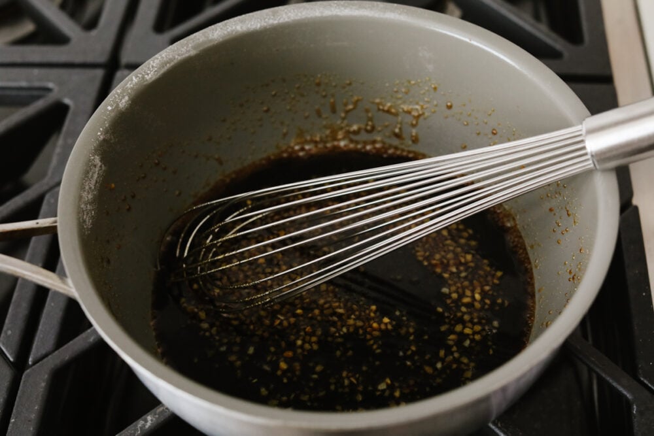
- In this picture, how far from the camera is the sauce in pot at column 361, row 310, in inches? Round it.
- ~15 in.
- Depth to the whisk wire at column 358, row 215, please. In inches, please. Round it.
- ~15 in.
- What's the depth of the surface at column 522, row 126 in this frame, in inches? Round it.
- ~15 in.
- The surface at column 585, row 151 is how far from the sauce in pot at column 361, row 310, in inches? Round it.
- ~4 in.
